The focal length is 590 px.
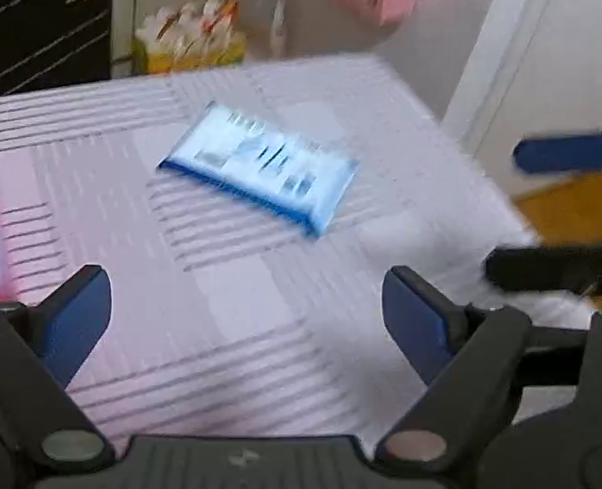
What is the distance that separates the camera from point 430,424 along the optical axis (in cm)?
7.2

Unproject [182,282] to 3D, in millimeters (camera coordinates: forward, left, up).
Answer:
(360, 73, -25)

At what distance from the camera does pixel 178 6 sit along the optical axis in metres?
1.30

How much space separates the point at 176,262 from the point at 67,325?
0.819 ft

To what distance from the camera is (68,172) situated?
15.40 inches

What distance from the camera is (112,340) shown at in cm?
32.3

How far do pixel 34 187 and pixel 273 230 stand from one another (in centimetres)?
16.9

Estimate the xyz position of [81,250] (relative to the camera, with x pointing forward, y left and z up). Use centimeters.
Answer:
(35.4, 13.9, -0.7)

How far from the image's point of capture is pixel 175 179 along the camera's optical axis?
0.41 m

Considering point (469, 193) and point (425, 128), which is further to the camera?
point (425, 128)

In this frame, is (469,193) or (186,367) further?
(469,193)

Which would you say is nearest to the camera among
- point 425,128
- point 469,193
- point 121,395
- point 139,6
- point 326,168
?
point 121,395

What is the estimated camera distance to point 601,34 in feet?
3.54

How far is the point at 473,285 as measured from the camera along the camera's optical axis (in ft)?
1.36

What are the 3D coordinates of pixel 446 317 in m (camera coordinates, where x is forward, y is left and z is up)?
(0.121, -0.031, -0.016)

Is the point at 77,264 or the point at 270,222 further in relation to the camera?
the point at 270,222

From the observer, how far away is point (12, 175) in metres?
0.38

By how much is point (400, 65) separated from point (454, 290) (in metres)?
0.79

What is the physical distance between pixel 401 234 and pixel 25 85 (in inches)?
31.15

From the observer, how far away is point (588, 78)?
1192mm

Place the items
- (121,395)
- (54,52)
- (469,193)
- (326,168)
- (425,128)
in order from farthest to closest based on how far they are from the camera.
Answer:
(54,52), (425,128), (469,193), (326,168), (121,395)

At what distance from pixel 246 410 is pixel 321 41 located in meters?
1.10

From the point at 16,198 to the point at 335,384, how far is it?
241mm
